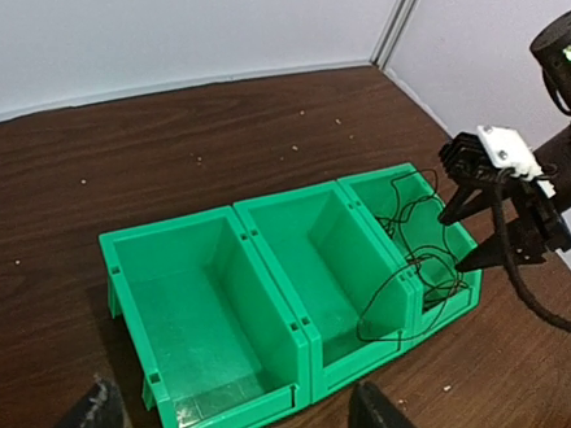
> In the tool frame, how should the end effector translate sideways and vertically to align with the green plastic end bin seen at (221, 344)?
1.1 cm to the left, 20.2 cm down
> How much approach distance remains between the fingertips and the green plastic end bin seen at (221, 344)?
Approximately 21.6 cm
